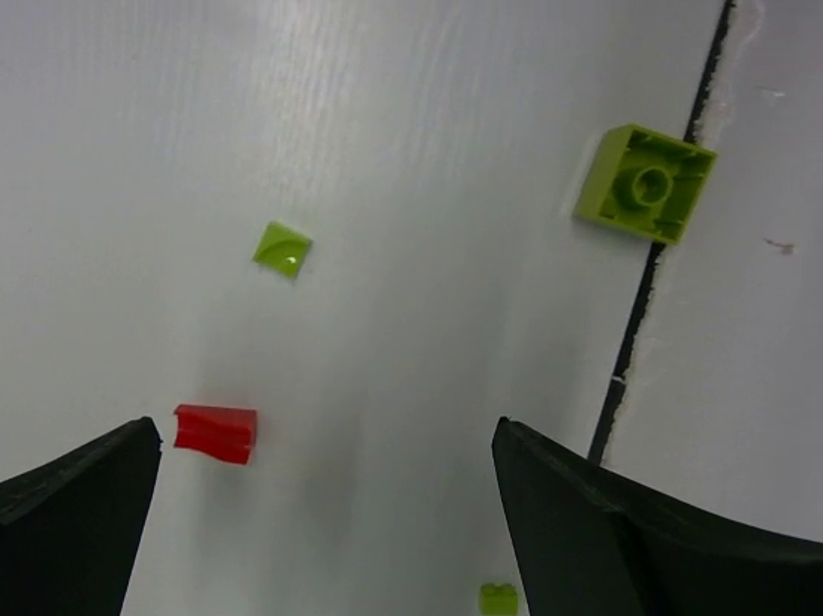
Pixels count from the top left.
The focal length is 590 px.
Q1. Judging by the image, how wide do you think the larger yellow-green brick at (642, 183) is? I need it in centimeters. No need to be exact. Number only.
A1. 4

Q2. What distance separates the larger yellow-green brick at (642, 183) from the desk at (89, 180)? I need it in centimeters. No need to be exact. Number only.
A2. 20

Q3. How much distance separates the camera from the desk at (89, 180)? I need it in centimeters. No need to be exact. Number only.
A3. 22

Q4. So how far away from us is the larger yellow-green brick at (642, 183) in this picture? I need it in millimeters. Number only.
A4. 201

